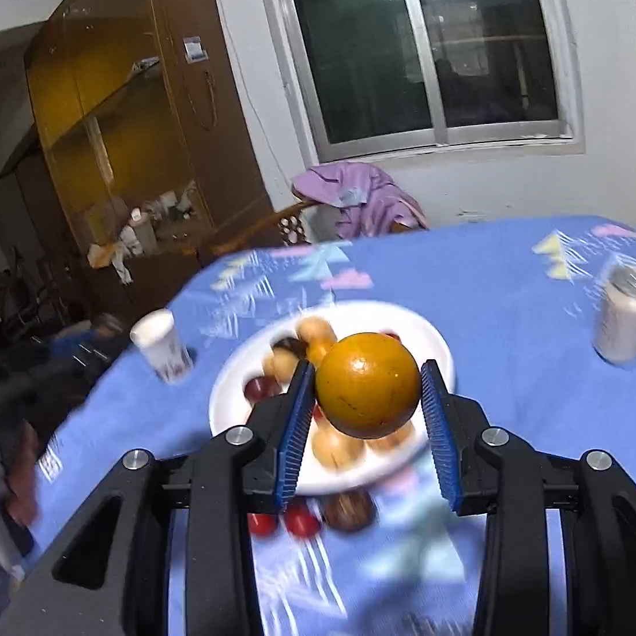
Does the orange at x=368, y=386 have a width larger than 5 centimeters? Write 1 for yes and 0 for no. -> 0
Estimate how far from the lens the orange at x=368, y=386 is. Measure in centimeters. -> 10.6 centimeters.
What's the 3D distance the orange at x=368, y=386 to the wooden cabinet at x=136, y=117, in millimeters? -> 1947 millimeters.
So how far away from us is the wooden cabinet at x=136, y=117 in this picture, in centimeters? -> 138.9 centimeters.
